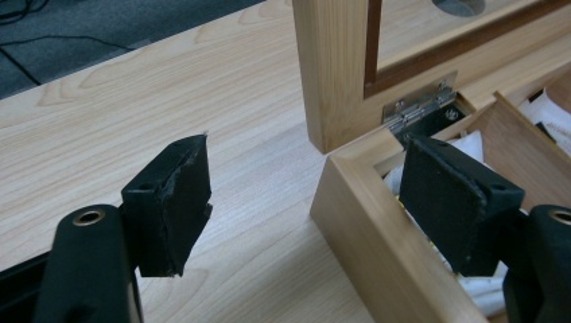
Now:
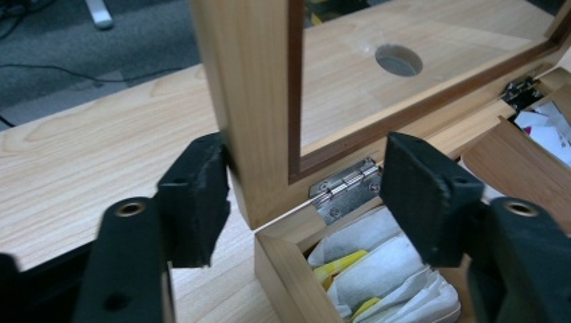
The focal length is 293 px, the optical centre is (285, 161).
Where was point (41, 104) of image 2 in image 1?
hidden
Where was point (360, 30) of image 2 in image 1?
out of view
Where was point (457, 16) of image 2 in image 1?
out of view
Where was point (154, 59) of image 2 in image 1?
[182, 26]
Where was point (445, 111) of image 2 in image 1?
[535, 30]
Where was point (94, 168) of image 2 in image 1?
[146, 113]
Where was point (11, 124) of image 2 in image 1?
hidden
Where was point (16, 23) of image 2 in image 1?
out of view
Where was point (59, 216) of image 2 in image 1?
[118, 157]
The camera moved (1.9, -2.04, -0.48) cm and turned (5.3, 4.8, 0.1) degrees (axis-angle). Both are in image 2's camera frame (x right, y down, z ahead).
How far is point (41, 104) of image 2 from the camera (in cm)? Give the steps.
Match in image 1: hidden, so can't triangulate
Depth ≈ 102.1 cm
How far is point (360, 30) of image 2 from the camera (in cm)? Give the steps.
Match in image 1: out of view, so can't triangulate
Depth ≈ 32.3 cm
